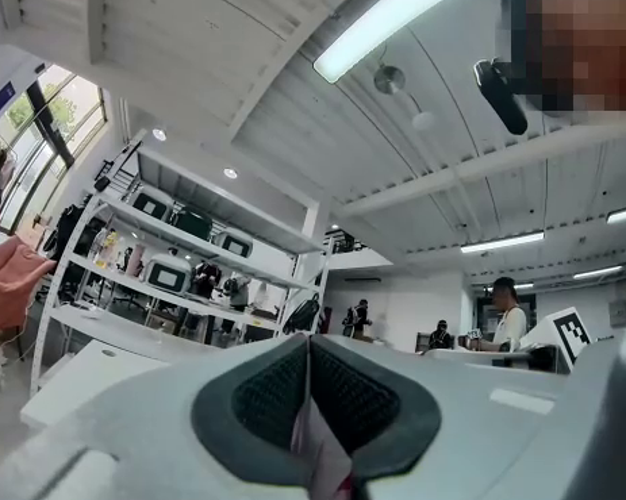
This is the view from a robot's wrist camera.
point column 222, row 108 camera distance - 185.2 centimeters
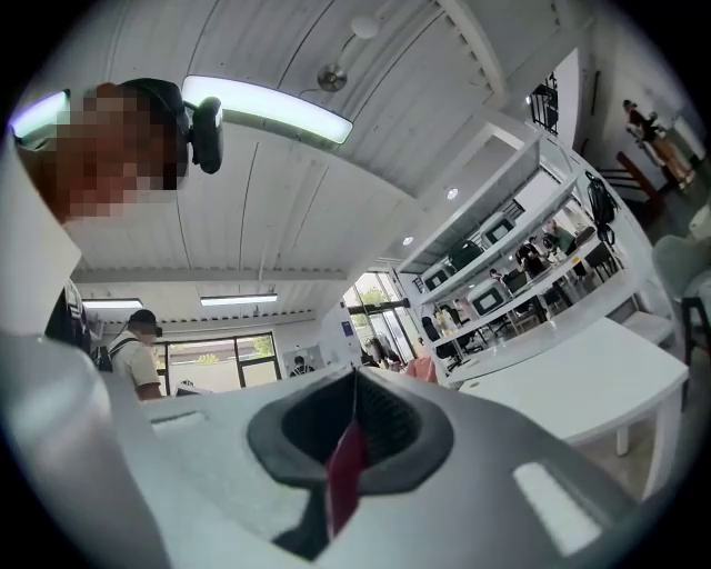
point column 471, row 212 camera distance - 131.9 centimeters
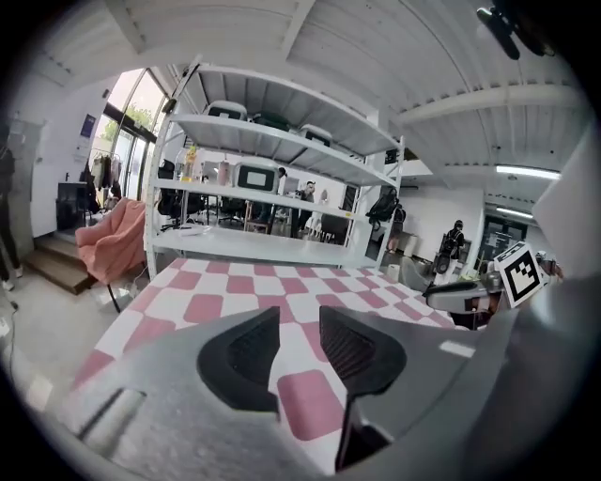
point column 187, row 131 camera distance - 72.8 centimeters
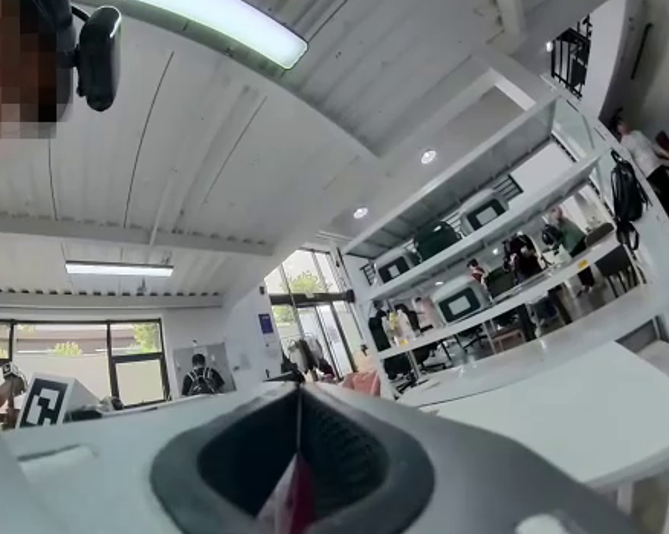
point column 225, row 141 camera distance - 169.0 centimeters
